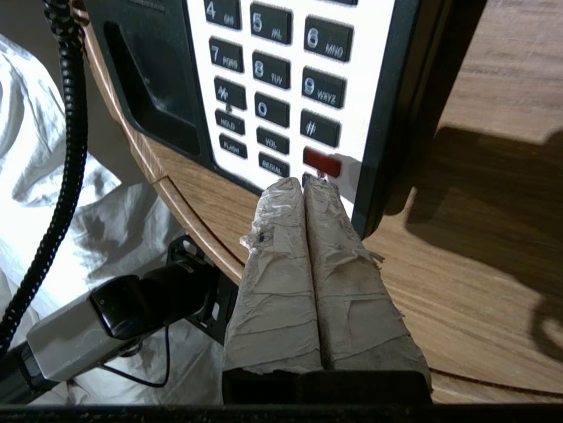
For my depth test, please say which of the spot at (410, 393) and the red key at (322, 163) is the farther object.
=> The red key at (322, 163) is further away.
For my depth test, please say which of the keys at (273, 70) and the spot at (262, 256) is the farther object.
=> The keys at (273, 70) is further away.
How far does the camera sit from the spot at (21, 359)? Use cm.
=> About 42.2 centimeters.
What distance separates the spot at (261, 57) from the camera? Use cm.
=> Around 12.3 centimeters.
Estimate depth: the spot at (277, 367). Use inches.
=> Its depth is about 2.7 inches.
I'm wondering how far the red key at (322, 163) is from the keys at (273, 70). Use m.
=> That's roughly 0.036 meters.
